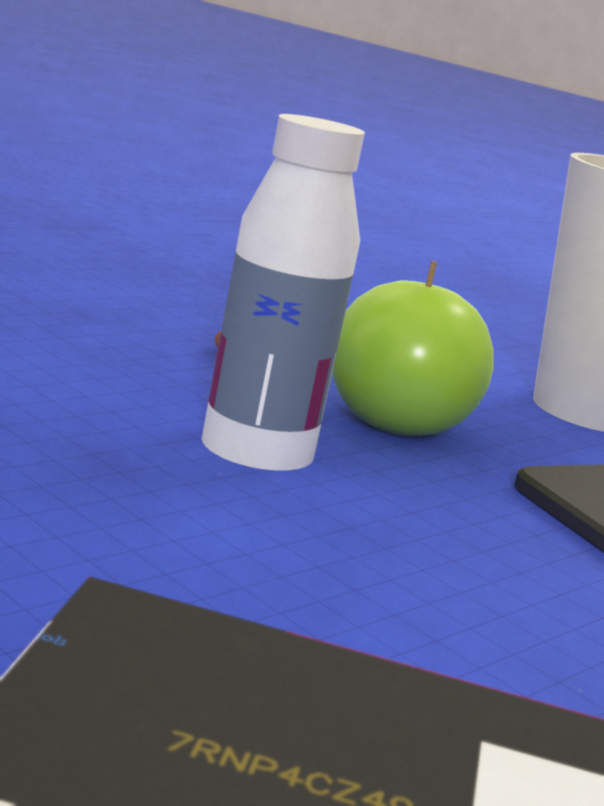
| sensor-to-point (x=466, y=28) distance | 347.8 centimetres |
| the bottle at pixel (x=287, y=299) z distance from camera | 43.9 centimetres |
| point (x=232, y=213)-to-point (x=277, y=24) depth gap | 274.7 centimetres |
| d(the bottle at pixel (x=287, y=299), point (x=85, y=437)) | 8.7 centimetres |
